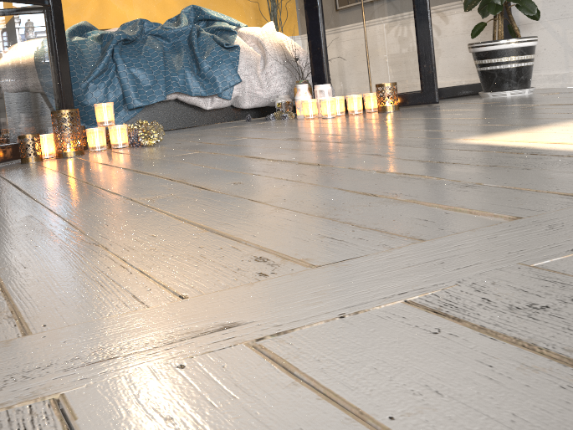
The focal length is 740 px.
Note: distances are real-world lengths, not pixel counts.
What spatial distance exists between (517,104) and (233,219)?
229 centimetres

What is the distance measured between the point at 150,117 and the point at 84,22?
75 cm

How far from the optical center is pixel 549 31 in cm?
417

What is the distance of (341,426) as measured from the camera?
47 cm

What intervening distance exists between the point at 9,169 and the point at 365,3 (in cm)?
198

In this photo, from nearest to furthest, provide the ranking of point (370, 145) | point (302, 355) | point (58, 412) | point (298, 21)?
1. point (58, 412)
2. point (302, 355)
3. point (370, 145)
4. point (298, 21)

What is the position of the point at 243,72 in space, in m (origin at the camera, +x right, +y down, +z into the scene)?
(-0.24, -0.79, 4.03)

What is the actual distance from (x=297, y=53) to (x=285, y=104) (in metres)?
0.52

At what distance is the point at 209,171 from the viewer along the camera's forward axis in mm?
1899

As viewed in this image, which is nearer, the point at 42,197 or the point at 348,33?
the point at 42,197

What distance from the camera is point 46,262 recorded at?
3.38 feet

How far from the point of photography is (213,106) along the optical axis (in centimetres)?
403

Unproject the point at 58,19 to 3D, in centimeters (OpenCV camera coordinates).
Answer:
(-101, -86, 318)

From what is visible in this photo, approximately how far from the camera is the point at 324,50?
3.80 m

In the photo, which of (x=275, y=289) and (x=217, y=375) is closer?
(x=217, y=375)

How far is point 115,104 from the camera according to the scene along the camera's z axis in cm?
377

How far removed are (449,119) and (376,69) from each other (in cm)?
107

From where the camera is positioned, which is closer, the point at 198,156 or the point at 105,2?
the point at 198,156

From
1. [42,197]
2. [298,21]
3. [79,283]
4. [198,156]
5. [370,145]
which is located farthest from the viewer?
[298,21]

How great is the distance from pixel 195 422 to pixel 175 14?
6013 millimetres

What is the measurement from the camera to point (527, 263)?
0.78 metres

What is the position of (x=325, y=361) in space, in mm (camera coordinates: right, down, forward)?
(30, 110, 580)

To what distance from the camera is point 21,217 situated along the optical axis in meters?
1.47
